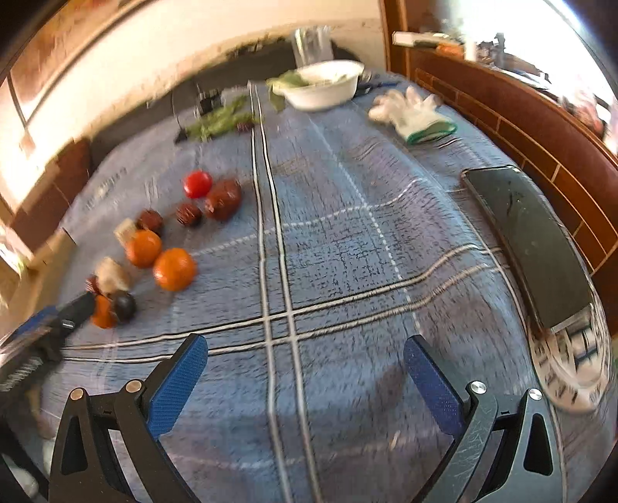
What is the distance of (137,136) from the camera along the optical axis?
529mm

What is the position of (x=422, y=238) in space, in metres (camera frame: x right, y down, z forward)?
(0.079, -0.020, 0.147)

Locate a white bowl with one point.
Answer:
[322, 82]

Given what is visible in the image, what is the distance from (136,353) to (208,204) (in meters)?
0.137

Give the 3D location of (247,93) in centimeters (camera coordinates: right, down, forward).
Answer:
(-14.6, -43.6, 46.6)

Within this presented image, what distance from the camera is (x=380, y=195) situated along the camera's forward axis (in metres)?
0.182

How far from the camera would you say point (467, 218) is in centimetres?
15.5

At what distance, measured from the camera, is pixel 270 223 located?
0.610 ft

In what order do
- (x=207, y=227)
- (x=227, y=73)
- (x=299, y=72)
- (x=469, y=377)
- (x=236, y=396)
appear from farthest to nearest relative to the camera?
(x=227, y=73), (x=299, y=72), (x=207, y=227), (x=236, y=396), (x=469, y=377)

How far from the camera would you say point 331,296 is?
14.2 cm

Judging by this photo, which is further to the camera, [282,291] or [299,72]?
[299,72]

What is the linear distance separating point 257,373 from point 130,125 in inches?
66.53

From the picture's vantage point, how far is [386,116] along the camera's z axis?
240mm

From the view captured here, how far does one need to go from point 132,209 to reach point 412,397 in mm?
369

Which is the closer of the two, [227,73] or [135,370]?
[135,370]

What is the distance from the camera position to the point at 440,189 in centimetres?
17.0

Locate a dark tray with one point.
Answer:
(529, 240)

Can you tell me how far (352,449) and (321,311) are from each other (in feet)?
0.263

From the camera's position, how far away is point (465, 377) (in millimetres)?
87

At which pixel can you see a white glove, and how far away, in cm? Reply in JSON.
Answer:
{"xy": [413, 111], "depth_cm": 22.6}
